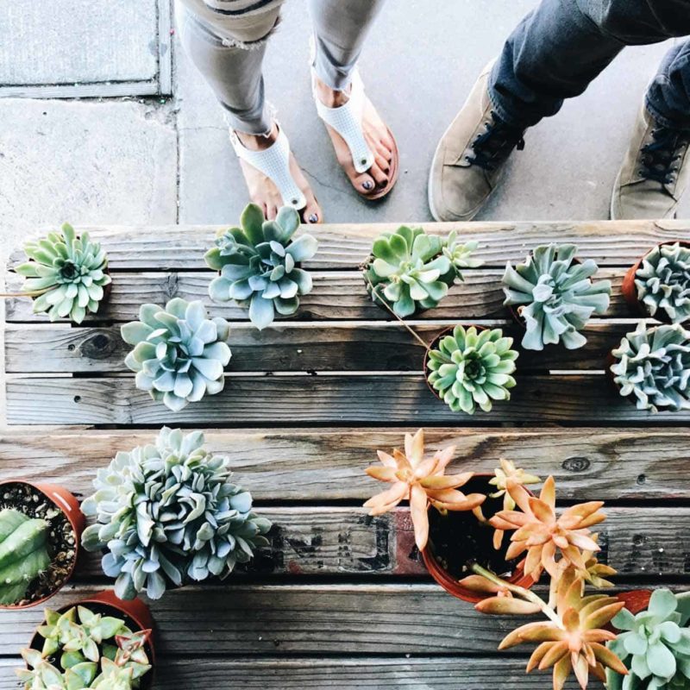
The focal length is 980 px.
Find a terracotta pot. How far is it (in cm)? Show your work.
Location: (454, 583)
Opposite edges: (429, 571), (522, 569)
Size in pixels = sqrt((522 - 429)**2 + (571 - 569)**2) = 93 px
Actual size ~ 9.9 cm
Distance from the camera = focal length * actual size / size in pixels = 980 * 9.9 / 93 = 104.3 cm
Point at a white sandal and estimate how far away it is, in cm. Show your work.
Location: (354, 130)
Opposite edges: (312, 37), (386, 192)
Size in pixels = sqrt((386 - 312)**2 + (192 - 37)**2) = 172 px
Actual size ~ 25.5 cm
Distance from the camera = focal length * actual size / size in pixels = 980 * 25.5 / 172 = 145.3 cm
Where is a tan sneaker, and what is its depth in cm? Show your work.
Location: (470, 156)
Opposite edges: (448, 220), (492, 61)
Size in pixels = sqrt((492 - 448)**2 + (220 - 61)**2) = 165 px
Actual size ~ 24.6 cm
Distance from the camera = focal length * actual size / size in pixels = 980 * 24.6 / 165 = 146.1 cm
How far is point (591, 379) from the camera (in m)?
1.16
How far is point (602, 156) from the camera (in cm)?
150.7
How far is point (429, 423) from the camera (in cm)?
115.9
